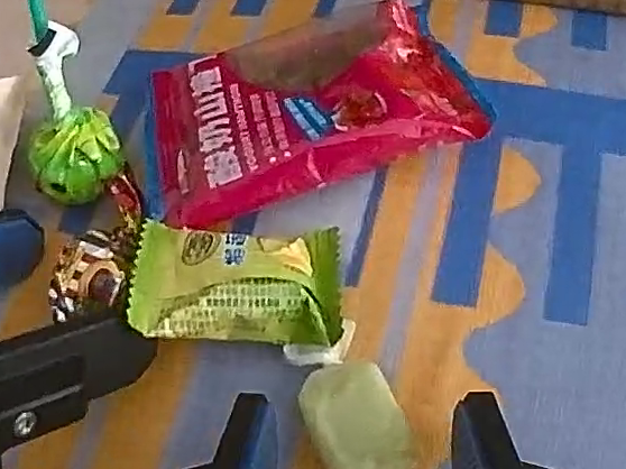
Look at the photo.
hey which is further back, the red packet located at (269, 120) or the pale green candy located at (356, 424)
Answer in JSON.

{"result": "red packet"}

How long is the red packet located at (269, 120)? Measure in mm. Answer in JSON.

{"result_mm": 78}

